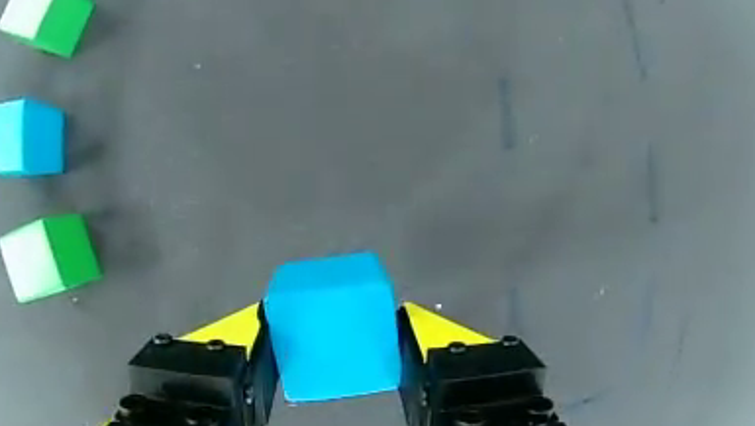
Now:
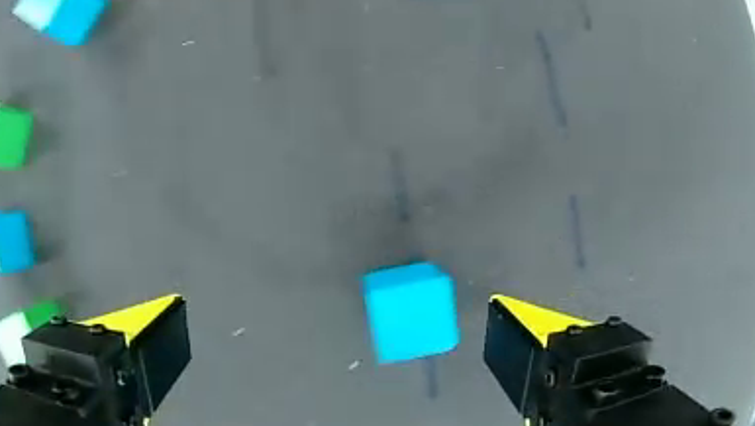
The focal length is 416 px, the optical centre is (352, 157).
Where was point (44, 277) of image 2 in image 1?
[76, 187]
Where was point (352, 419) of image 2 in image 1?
hidden
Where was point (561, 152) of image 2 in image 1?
[640, 108]
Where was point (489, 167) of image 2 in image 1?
[580, 109]
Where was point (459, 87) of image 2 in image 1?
[557, 30]
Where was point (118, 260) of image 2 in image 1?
[175, 164]
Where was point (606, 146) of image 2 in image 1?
[675, 111]
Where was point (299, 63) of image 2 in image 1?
out of view
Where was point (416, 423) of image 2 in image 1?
hidden
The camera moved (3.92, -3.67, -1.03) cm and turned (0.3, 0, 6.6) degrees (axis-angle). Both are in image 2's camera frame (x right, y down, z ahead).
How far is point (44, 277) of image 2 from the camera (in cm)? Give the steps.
Same point in image 1: (76, 187)
Lens distortion: too large to triangulate
Depth ≈ 17.0 cm
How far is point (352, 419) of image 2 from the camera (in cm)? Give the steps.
Same point in image 1: hidden, so can't triangulate
Depth ≈ 16.9 cm
